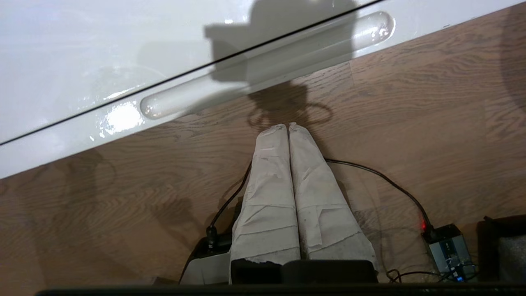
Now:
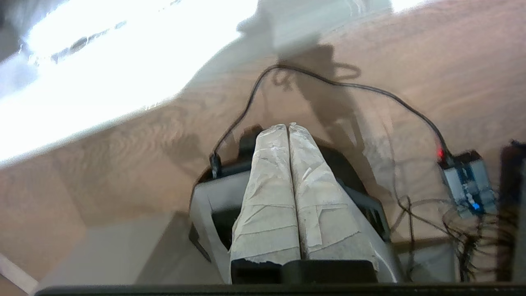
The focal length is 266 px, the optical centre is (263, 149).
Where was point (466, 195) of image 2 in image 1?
[450, 269]
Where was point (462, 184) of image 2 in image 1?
[447, 258]
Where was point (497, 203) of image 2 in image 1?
[478, 276]
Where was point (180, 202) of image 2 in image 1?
[163, 268]
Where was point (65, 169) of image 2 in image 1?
[39, 228]
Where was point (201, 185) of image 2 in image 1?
[196, 260]
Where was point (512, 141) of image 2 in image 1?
[485, 217]
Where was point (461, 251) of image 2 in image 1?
out of view
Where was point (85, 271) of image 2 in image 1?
out of view
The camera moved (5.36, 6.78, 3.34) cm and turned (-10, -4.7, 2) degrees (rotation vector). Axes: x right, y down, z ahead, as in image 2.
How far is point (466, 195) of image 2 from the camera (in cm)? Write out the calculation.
Same point in image 1: (450, 269)
Lens distortion: small
Without the rotation = (450, 269) rotated by (10, 4.7, -2) degrees = (475, 215)
Disparity in y = 215 - 195 = 20 px
Pixels from centre = 215 - 149 = 66 px
Depth = (focal length * move down - pixels from centre * move ahead) / disparity = (266 * 6.78 - 66 * 3.34) / 20 = (1803.48 - 220.44) / 20 = 1583.04 / 20 = 79.2 cm
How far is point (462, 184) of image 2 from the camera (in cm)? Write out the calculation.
Same point in image 1: (447, 258)
Lens distortion: small
Without the rotation = (447, 258) rotated by (10, 4.7, -2) degrees = (473, 205)
Disparity in y = 205 - 184 = 21 px
Pixels from centre = 205 - 149 = 56 px
Depth = (focal length * move down - pixels from centre * move ahead) / disparity = (266 * 6.78 - 56 * 3.34) / 21 = (1803.48 - 187.04) / 21 = 1616.44 / 21 = 77.0 cm
